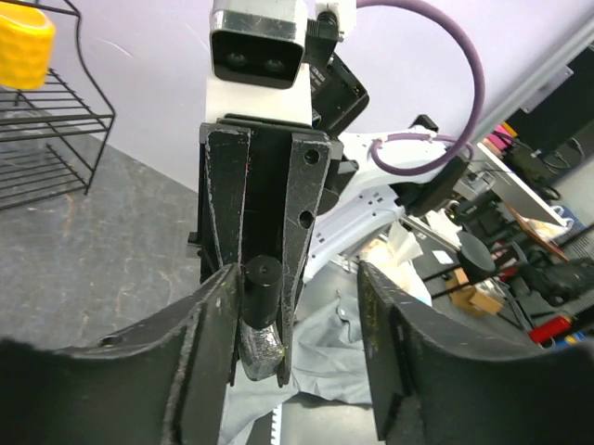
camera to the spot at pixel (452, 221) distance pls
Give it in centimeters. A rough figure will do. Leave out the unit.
153
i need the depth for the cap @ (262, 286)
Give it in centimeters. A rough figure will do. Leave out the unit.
14
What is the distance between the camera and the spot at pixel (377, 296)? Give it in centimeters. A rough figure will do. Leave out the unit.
11
